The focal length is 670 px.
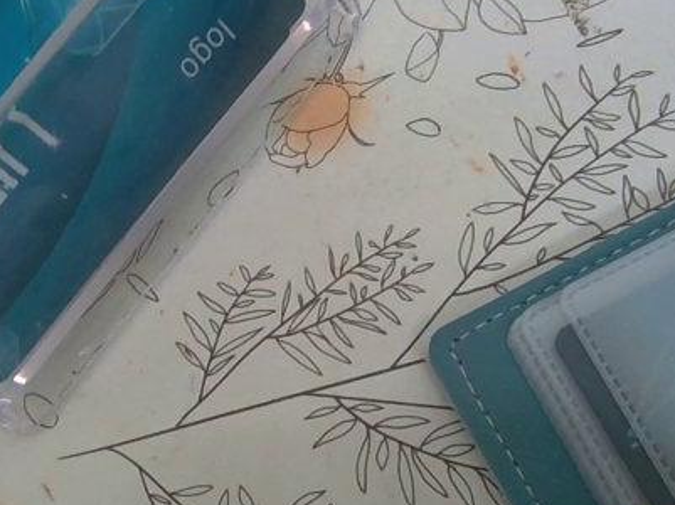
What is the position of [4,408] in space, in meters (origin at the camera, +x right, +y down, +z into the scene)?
(-0.062, 0.029, 0.115)

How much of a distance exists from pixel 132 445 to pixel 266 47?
0.08 m

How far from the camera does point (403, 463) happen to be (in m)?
0.11

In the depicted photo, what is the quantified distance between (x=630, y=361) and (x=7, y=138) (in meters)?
0.10

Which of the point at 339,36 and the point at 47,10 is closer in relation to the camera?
the point at 47,10

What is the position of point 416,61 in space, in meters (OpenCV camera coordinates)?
(0.015, -0.036, 0.131)

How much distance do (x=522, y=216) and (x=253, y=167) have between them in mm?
50

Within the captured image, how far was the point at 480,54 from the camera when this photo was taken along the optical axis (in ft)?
0.42

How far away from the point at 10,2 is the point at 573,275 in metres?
0.10

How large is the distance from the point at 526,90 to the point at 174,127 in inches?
2.52

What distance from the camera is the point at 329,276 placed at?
0.396ft

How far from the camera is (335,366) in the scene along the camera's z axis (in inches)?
4.56

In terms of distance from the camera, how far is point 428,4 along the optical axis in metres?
0.13

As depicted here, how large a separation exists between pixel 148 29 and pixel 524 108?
0.07 metres

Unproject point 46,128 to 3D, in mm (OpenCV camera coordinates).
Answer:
(-48, -20, 106)

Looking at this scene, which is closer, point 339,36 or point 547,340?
point 547,340

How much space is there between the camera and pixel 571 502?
3.98 inches

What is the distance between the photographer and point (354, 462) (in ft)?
0.36

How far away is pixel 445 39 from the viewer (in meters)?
0.13

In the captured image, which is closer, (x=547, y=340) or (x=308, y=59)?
(x=547, y=340)

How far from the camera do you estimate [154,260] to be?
0.13 metres
